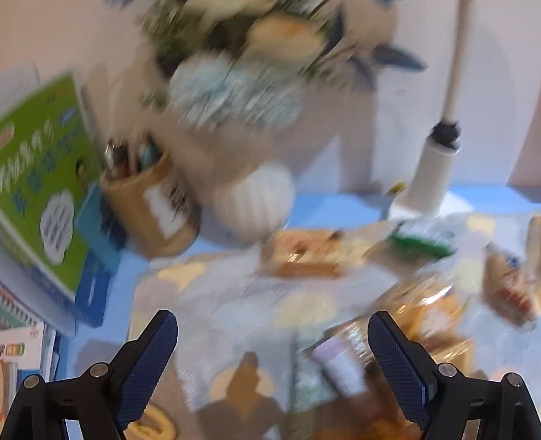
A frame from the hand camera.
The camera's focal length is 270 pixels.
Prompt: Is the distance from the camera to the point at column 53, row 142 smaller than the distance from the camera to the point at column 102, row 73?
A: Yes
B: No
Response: A

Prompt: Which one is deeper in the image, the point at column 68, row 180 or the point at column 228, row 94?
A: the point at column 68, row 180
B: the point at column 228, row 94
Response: A

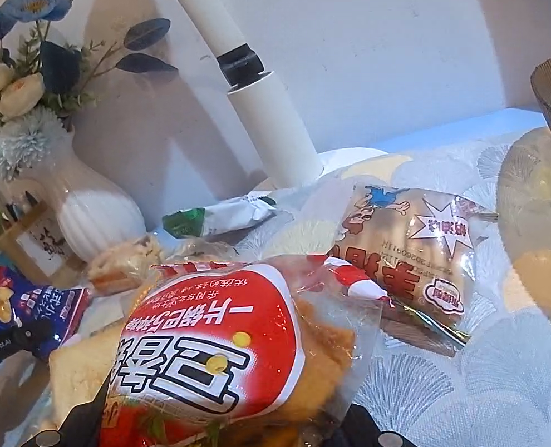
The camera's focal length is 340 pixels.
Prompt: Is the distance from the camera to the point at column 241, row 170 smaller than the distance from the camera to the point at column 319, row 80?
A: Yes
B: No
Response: B

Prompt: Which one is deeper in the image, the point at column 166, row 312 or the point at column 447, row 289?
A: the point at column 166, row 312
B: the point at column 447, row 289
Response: B

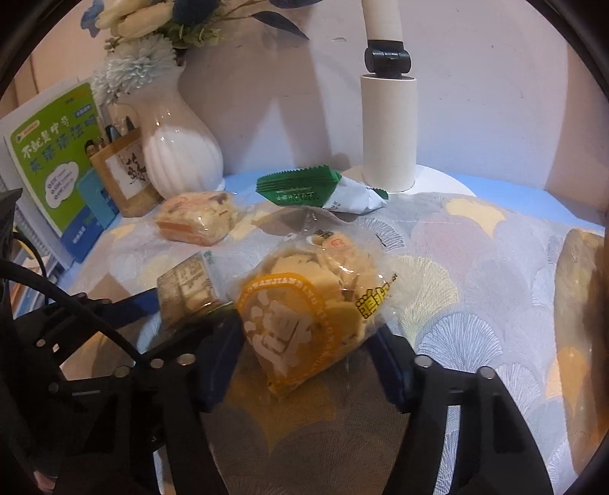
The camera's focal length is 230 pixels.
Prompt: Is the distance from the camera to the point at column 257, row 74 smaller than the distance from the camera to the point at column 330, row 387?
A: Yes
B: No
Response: B

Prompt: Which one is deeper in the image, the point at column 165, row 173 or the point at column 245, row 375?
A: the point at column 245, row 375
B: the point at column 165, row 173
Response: B

